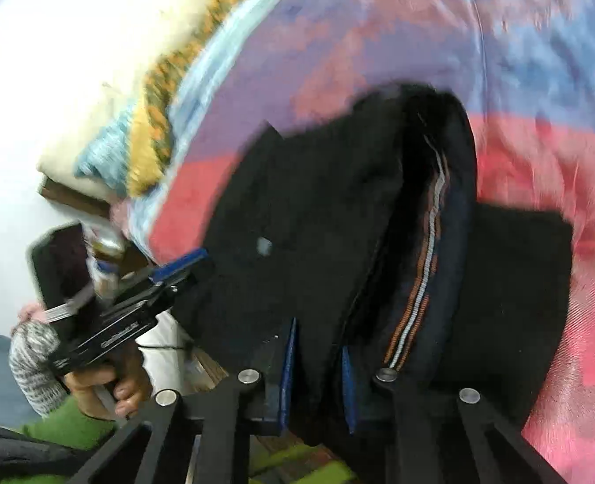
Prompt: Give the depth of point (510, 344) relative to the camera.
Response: Approximately 9.8 cm

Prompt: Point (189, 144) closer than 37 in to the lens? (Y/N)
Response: Y

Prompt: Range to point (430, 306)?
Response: Approximately 11.9 cm

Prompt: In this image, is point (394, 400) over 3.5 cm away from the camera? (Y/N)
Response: Y

